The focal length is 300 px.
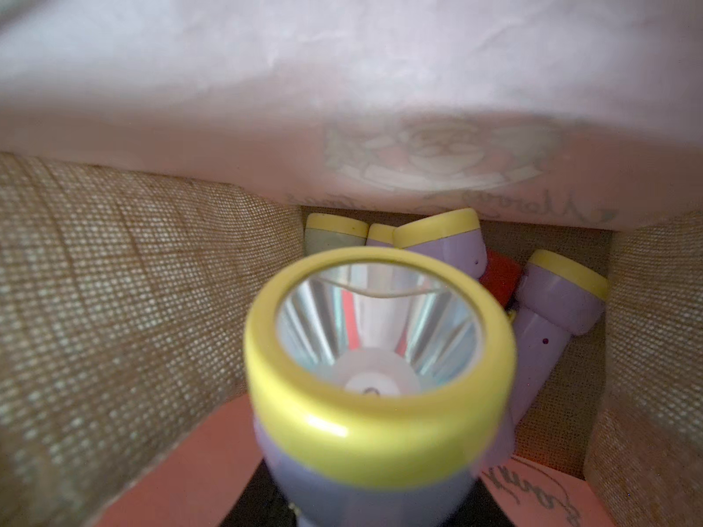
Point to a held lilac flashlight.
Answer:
(379, 365)

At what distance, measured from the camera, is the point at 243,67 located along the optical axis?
61mm

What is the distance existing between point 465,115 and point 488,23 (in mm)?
26

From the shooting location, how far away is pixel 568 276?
0.517ft

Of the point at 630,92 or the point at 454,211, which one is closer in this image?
the point at 630,92

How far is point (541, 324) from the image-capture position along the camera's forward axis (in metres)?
0.168

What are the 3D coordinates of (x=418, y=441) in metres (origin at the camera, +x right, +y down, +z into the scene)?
(0.012, 0.030, 0.053)

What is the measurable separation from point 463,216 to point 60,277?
6.03 inches

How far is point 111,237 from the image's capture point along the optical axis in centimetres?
8.0

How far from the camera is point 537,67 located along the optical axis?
5.7 centimetres

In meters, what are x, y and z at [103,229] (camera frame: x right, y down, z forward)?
(-0.065, -0.008, 0.079)

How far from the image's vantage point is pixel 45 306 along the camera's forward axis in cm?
6.8

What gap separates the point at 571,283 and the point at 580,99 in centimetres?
12.4

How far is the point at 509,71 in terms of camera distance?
0.059m

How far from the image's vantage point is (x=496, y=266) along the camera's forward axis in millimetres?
181

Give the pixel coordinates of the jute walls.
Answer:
[113, 282]

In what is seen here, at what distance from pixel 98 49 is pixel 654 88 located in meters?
0.106

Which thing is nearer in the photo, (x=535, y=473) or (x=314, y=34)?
(x=314, y=34)
